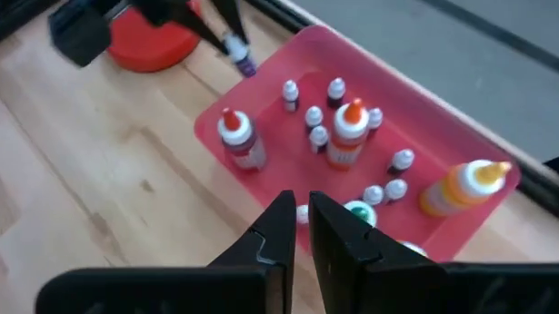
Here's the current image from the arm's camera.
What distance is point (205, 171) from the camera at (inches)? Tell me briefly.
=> 13.9 inches, roughly.
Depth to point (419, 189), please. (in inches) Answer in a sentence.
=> I'd estimate 12.6 inches.
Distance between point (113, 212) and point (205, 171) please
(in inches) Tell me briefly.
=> approx 4.6 inches
